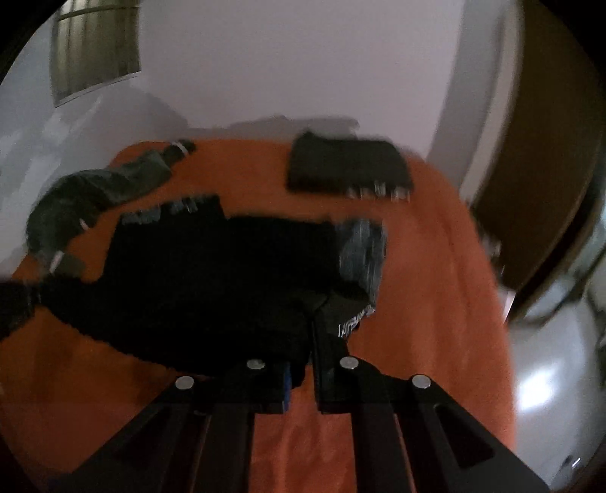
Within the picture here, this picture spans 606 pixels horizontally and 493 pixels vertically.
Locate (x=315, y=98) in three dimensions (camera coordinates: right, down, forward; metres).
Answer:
(0.068, -0.670, 0.848)

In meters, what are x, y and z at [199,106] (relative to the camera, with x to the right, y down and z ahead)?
(-0.498, -0.732, 0.919)

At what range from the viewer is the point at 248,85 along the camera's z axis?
83.5 cm

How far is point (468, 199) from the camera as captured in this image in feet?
3.242

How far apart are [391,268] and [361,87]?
80.3 cm

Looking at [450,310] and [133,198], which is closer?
[450,310]

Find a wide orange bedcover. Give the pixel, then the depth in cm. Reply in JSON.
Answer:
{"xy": [436, 266], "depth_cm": 44.3}

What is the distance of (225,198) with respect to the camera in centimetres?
58.0

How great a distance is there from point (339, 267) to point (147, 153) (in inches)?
35.35

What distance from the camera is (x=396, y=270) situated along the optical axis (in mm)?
435

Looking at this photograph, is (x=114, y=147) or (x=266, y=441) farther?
(x=114, y=147)

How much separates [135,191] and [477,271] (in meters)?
0.983

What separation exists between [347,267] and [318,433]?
24.1cm

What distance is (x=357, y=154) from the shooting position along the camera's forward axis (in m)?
0.640

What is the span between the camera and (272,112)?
0.920 meters

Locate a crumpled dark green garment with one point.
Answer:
(95, 193)

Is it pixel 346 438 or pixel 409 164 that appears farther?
pixel 409 164

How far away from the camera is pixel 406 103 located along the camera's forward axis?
2.552 feet

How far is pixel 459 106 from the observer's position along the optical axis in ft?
2.324
